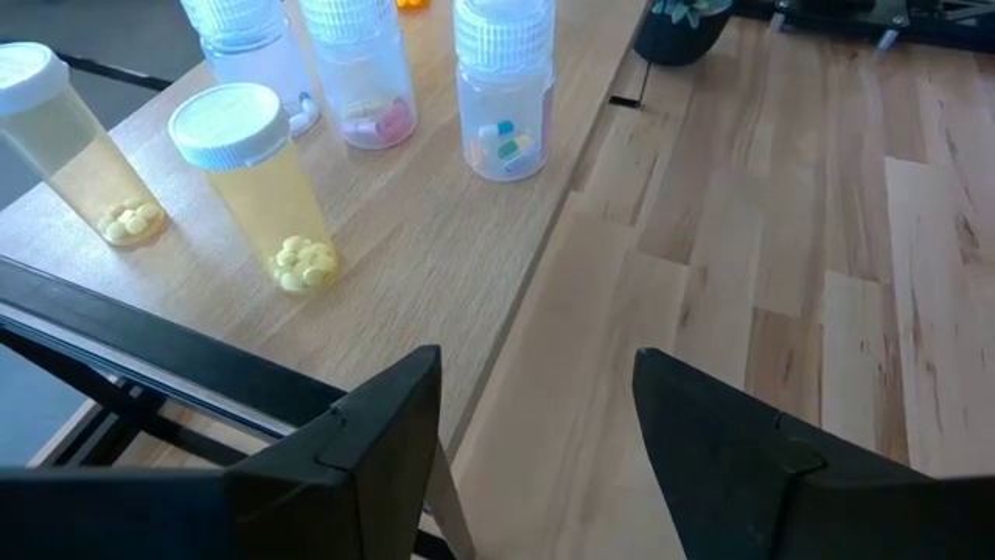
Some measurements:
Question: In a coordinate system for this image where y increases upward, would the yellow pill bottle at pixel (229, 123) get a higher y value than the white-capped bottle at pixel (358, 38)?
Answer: no

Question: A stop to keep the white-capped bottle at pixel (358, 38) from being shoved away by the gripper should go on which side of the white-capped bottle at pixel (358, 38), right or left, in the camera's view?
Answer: left

